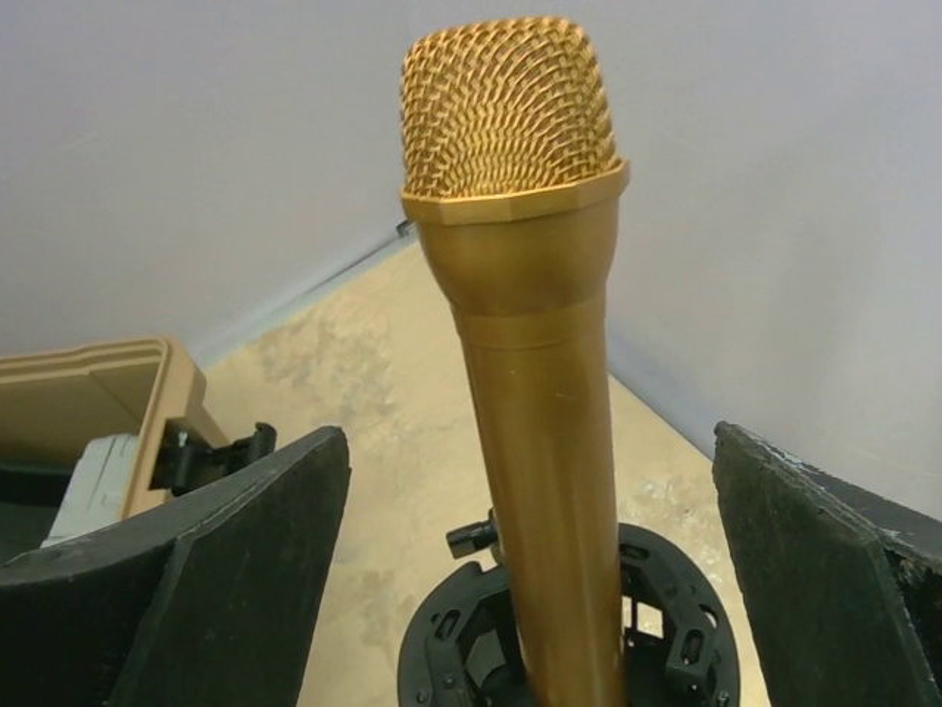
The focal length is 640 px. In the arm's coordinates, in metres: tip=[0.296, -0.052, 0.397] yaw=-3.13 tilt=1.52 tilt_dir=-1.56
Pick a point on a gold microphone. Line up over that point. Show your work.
Gold microphone: at (514, 168)
Spot straight below the gripper: (529, 506)
Offset right in the picture ≈ 0.003 m
Offset up in the picture ≈ 0.029 m
Picture right, in the arm's axes = (cos(yaw), sin(yaw)) = (cos(-3.13), sin(-3.13)) = (-1.000, -0.012)
Picture up, in the arm's axes = (-sin(yaw), cos(yaw)) = (0.012, -1.000)
Move = offset right * picture right + offset up * picture up = 0.003 * (-1.000, -0.012) + 0.029 * (0.012, -1.000) = (-0.003, -0.029) m
New position = tip + move = (0.296, -0.052) + (-0.003, -0.029) = (0.293, -0.081) m
Distance to move = sqrt((-0.003)^2 + (-0.029)^2) = 0.029 m
Lined up before moving (within 0.02 m)? 0.029 >= 0.02, so no
